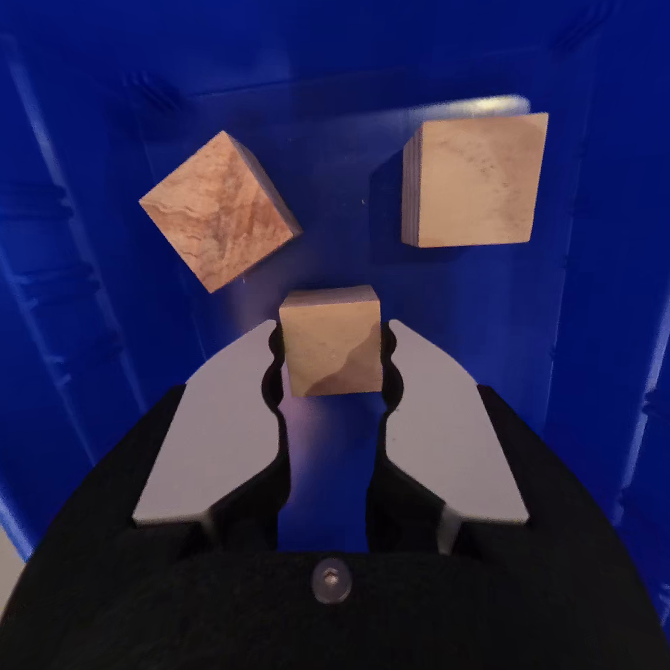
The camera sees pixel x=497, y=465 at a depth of 0.069m.
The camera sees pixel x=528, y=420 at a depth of 0.186m.
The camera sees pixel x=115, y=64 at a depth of 0.113m.
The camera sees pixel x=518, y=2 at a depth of 0.108m.
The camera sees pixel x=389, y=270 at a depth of 0.162m.
